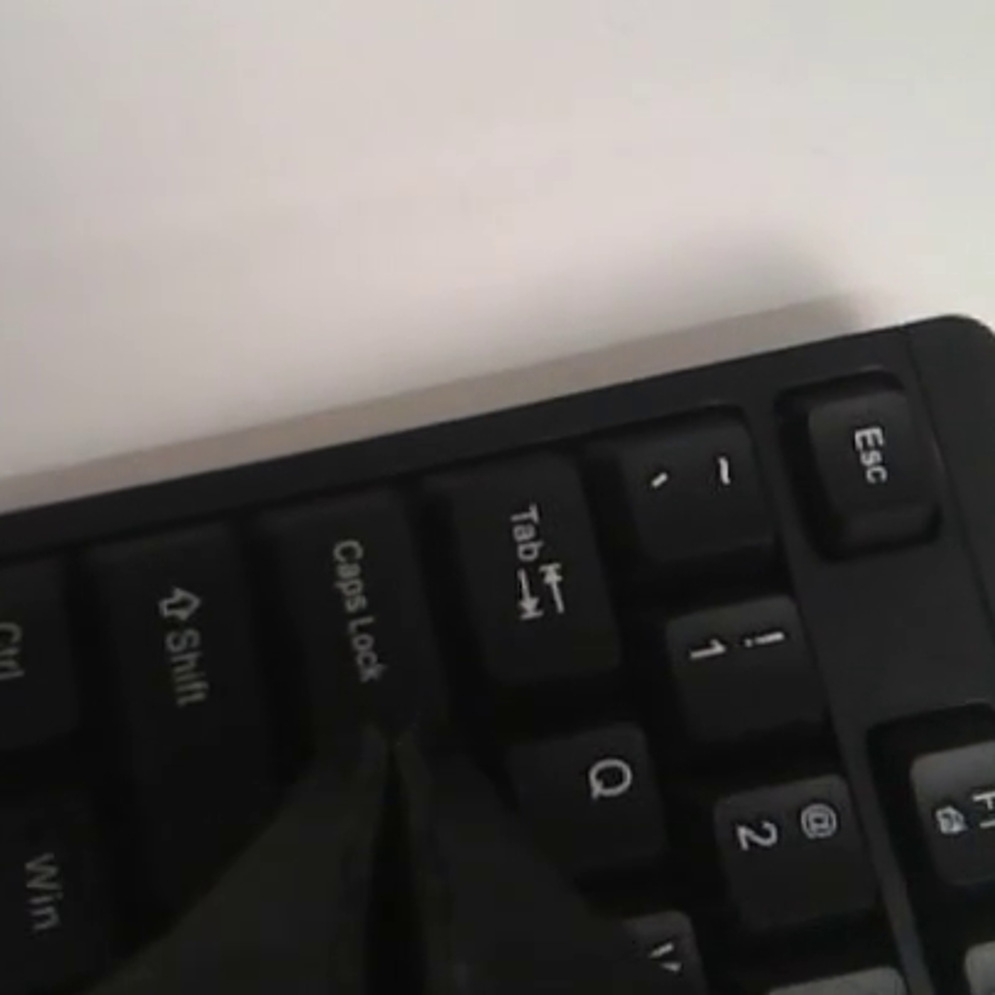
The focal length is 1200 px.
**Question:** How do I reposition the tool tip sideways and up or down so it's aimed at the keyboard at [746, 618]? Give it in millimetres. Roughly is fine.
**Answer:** right by 36 millimetres; up by 23 millimetres

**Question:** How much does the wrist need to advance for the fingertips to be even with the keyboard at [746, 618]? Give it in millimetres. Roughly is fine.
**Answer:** 11 millimetres

